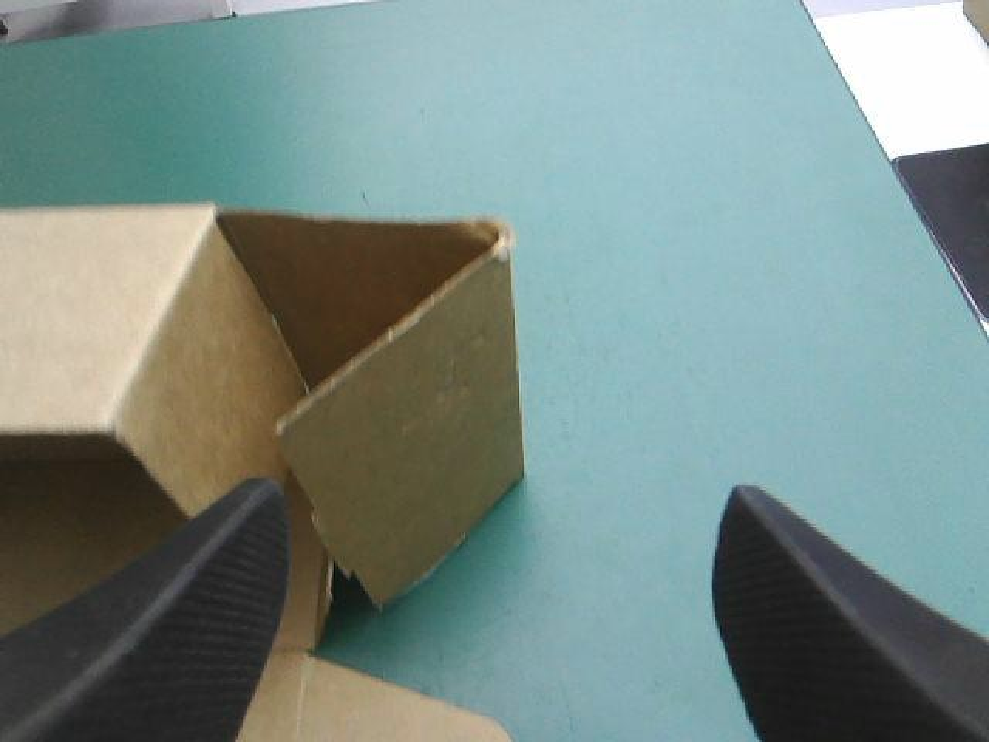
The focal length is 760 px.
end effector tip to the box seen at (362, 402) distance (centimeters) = 14.1
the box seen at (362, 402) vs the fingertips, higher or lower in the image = higher
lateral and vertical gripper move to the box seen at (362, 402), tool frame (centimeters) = 4.5 left and 3.8 down
